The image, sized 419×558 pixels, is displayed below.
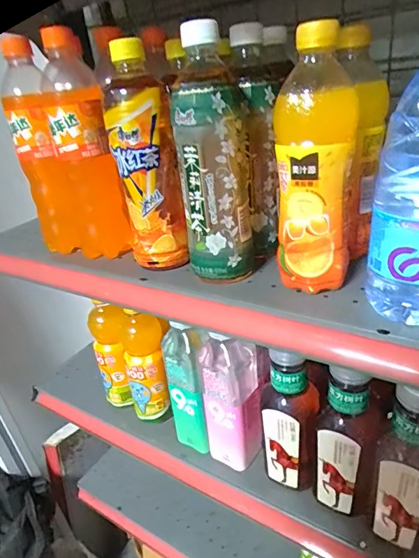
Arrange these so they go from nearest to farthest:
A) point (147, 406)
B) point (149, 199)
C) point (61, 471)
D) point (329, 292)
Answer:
1. point (329, 292)
2. point (149, 199)
3. point (147, 406)
4. point (61, 471)

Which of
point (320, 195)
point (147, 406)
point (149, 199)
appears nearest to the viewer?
point (320, 195)

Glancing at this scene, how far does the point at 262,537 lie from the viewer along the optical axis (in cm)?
69.1

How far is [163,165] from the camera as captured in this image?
1.275 ft

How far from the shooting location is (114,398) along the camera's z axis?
0.627 meters

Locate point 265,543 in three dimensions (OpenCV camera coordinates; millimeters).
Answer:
(97, 459, 685)

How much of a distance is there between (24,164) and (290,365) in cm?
37.4

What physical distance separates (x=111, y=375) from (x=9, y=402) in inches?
17.82

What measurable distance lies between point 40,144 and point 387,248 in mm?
379

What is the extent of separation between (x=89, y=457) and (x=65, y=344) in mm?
340

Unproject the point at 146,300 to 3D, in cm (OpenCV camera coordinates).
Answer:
(-6.5, 2.3, 40.9)

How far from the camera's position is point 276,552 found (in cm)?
67.2

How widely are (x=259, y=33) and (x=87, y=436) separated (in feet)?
3.073

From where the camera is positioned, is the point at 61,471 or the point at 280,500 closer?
the point at 280,500

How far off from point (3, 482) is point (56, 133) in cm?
78.8

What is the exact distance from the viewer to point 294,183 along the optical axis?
0.314m

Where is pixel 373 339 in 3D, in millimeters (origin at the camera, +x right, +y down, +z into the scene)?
(122, 45, 294)

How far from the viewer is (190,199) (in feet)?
1.192

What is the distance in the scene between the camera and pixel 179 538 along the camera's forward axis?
2.403 ft

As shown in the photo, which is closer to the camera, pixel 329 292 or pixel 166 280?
pixel 329 292

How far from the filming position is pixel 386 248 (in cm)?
28.2

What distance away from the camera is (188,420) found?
530 mm

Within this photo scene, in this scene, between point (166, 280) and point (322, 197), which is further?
point (166, 280)
